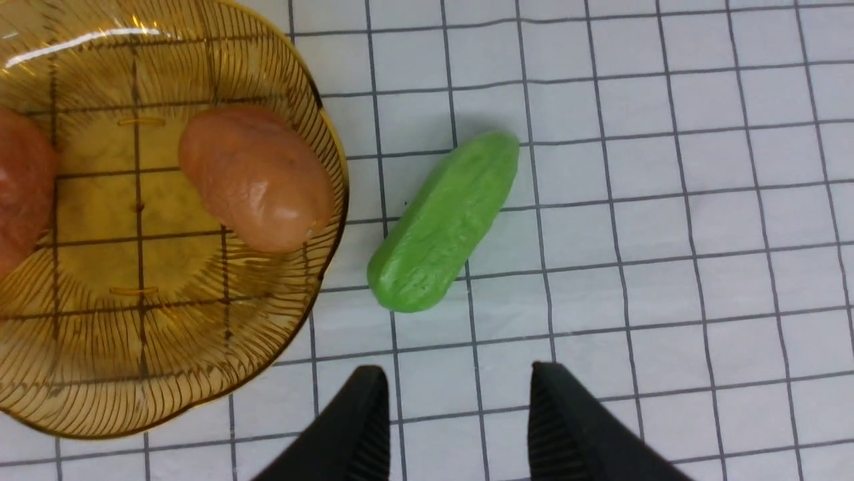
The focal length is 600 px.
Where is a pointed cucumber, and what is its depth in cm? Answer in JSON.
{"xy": [416, 262], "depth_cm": 32.5}
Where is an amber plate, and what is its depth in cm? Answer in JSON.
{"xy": [152, 312], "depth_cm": 35.1}
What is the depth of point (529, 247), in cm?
37.4
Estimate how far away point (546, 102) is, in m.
0.387
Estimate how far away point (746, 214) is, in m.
0.388
